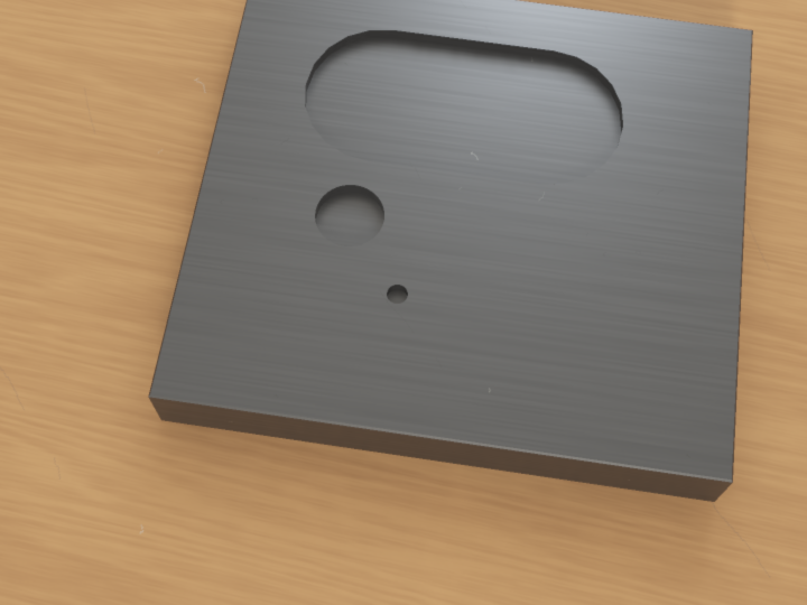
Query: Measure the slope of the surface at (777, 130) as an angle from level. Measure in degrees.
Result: 0
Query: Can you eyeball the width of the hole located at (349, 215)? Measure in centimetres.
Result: 1.9
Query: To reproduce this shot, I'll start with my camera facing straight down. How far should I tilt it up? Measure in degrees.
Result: 24
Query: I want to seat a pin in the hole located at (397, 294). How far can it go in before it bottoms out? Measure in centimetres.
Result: 0.3
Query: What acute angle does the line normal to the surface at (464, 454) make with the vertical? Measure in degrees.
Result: 90
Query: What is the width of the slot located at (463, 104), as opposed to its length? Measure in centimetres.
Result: 4.5
